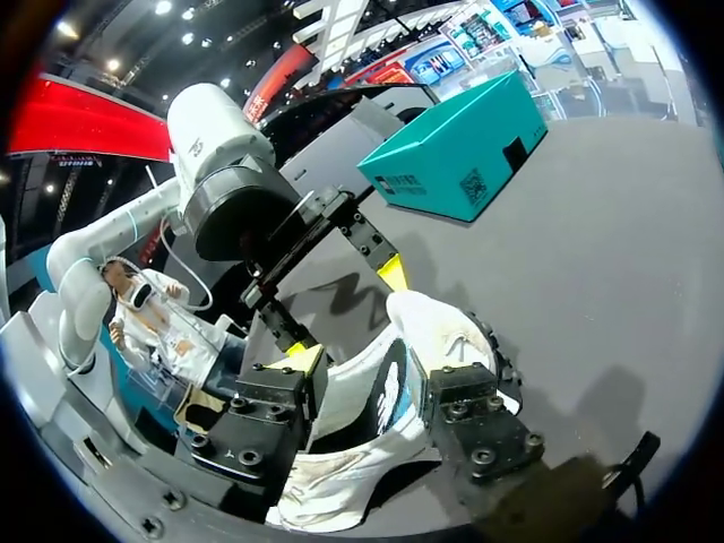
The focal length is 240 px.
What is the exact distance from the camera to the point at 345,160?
2.396m

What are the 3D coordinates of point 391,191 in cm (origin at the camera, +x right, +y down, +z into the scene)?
(5.7, -15.9, 53.7)

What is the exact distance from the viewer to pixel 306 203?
17.5 cm

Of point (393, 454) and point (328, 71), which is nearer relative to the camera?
point (393, 454)

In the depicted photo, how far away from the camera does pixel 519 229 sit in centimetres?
25.0

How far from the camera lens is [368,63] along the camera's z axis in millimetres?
4910

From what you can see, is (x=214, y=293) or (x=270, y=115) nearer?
(x=270, y=115)

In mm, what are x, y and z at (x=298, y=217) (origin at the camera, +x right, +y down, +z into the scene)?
(-54, -34, 180)

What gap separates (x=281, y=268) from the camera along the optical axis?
0.198 metres

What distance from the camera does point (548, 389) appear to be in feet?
0.387

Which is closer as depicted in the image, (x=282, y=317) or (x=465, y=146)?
(x=282, y=317)

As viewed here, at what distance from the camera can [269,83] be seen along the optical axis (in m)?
4.443

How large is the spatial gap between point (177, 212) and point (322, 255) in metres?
0.474

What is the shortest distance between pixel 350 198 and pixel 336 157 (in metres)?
2.442

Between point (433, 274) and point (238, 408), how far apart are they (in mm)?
289

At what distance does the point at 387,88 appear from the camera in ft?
7.390

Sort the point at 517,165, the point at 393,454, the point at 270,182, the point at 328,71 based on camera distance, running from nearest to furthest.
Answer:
the point at 393,454 → the point at 270,182 → the point at 517,165 → the point at 328,71

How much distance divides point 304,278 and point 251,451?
690 mm

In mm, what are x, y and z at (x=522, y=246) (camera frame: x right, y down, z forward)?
(175, -17, 232)

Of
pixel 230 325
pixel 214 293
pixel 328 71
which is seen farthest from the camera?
pixel 328 71

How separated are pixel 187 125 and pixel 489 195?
0.416 m

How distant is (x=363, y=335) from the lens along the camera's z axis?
0.325m

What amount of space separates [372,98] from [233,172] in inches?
108.24
